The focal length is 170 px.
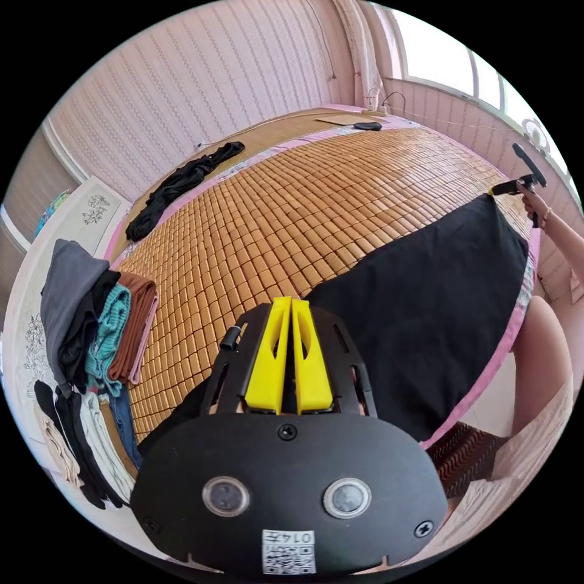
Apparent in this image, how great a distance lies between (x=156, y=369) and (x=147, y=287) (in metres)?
0.213

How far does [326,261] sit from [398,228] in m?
0.197

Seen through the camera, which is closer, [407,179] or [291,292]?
[291,292]

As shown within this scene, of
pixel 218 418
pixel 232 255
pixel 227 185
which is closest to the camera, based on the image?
pixel 218 418

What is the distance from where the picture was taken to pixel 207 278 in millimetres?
383

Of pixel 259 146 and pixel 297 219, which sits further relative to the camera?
pixel 259 146

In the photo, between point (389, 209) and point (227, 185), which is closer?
point (389, 209)

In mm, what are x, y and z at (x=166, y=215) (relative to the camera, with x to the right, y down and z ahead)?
(-624, -403, 637)

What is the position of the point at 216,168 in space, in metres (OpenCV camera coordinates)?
(-0.425, -0.706, 0.722)

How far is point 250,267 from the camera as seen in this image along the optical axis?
0.365m

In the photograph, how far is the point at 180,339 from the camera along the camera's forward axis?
13.20 inches

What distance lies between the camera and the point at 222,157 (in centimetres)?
73.5

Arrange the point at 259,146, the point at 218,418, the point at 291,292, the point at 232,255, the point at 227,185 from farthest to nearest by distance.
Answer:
the point at 259,146 → the point at 227,185 → the point at 232,255 → the point at 291,292 → the point at 218,418

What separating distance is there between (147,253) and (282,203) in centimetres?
59.7

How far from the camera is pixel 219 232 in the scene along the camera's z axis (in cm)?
44.8

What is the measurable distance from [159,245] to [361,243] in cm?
71.5

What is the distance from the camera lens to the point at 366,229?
0.349 meters

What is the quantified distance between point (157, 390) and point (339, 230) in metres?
0.577

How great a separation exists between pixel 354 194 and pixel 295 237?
219 millimetres

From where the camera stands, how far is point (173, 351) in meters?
0.328

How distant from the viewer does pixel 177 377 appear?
29.9 cm

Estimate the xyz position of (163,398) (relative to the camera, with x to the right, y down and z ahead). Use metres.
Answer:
(-0.304, 0.234, 0.287)

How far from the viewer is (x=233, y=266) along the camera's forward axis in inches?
14.80
